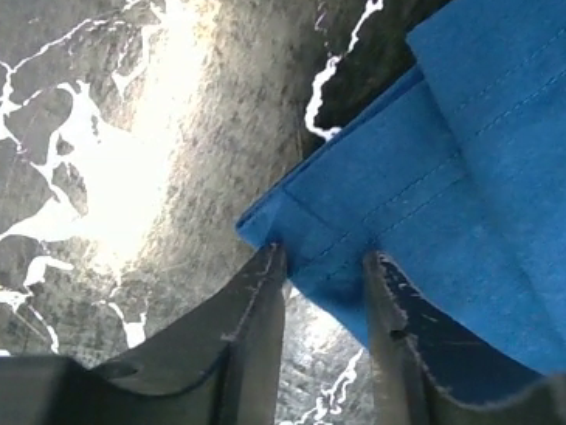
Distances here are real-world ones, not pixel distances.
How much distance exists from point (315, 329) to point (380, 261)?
4.0cm

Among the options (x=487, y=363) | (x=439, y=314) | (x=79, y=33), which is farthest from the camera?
(x=79, y=33)

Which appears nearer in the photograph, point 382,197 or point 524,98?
point 524,98

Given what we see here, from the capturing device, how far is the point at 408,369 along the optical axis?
0.249 ft

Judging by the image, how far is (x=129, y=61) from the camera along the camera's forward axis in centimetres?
13.9

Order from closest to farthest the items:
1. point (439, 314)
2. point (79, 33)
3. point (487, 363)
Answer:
point (487, 363) → point (439, 314) → point (79, 33)

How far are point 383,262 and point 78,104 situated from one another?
0.079 m

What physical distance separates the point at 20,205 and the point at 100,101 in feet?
0.114

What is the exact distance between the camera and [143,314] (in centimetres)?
16.4

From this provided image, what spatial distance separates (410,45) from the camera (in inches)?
4.91

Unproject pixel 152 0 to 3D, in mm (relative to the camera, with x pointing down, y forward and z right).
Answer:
(-47, 134, -29)

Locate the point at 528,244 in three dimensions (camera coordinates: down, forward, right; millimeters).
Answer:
(7, 130, 54)

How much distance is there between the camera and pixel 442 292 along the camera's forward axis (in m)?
0.148

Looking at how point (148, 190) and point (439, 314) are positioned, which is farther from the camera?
point (148, 190)

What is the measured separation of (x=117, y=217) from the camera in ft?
0.506

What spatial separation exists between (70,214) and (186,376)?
93mm

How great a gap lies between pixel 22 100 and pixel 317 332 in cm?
9.2

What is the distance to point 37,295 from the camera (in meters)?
0.164

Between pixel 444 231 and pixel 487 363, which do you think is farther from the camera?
pixel 444 231

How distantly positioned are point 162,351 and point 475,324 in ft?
0.307

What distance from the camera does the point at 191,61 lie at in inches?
5.43

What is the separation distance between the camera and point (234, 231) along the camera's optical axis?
0.153 m

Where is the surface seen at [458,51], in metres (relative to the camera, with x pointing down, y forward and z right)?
(-0.033, 0.120, 0.036)
